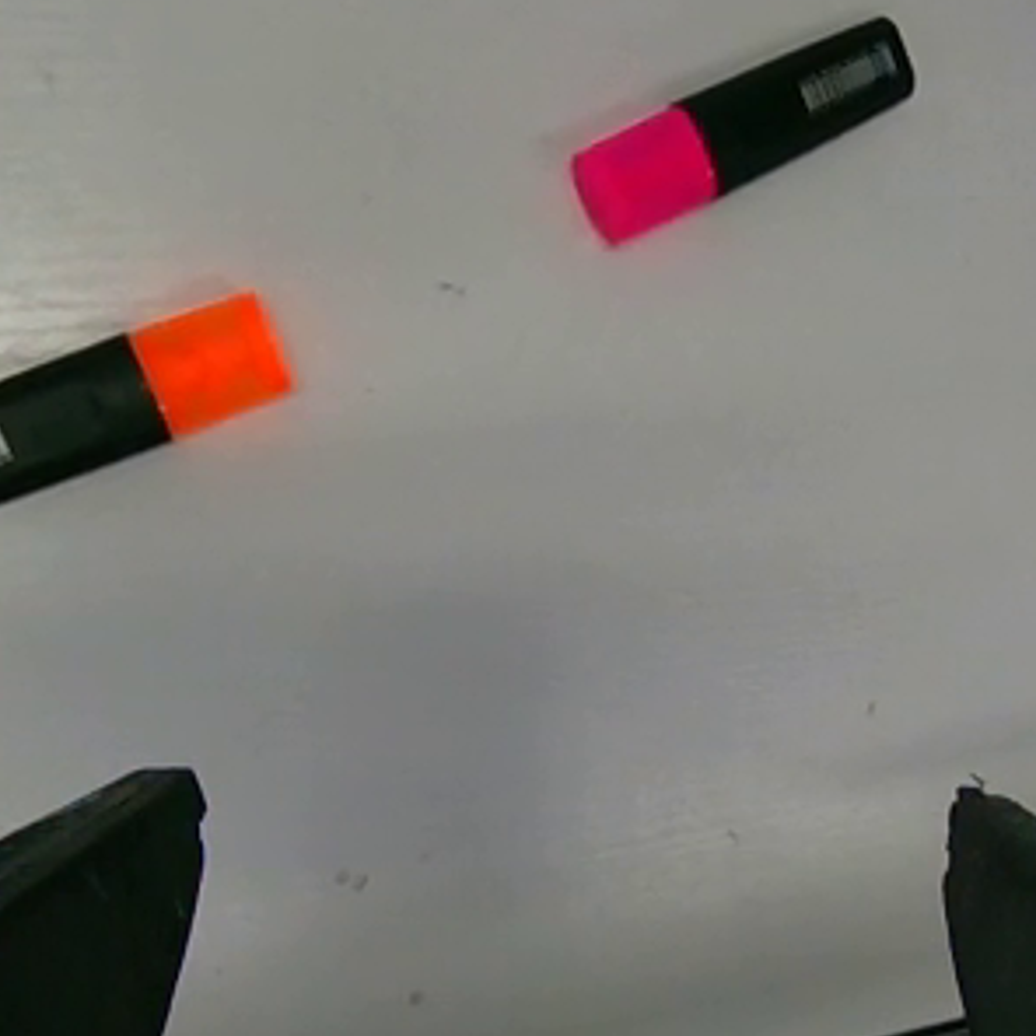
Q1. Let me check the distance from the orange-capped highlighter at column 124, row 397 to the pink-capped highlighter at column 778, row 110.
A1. 18.8 centimeters

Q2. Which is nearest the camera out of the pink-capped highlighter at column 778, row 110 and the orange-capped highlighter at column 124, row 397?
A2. the orange-capped highlighter

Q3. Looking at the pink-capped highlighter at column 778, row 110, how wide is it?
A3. 2.5 centimeters

